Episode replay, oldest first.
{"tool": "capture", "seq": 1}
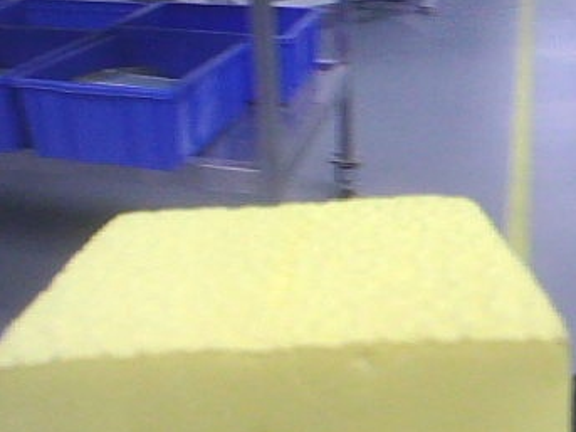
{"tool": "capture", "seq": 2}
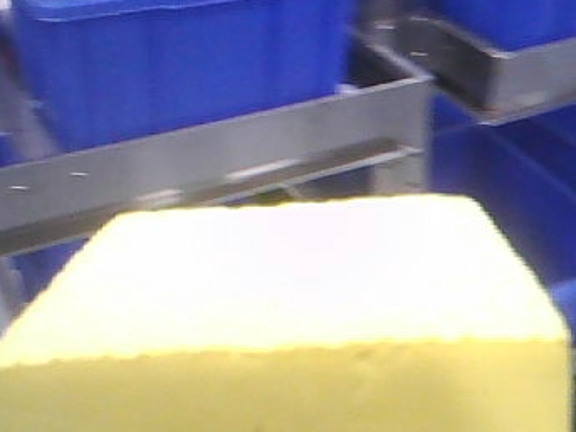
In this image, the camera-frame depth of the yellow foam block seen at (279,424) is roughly 0.08 m.
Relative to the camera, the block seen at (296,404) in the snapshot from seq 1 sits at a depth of 0.08 m.
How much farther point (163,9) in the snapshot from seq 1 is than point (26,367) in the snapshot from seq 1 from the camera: 2.12 m.
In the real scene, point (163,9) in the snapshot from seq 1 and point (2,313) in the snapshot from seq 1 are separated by 0.88 m, point to point.
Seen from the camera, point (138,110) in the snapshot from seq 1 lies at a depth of 1.58 m.
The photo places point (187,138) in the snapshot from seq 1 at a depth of 1.64 m.
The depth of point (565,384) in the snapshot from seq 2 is 0.08 m.
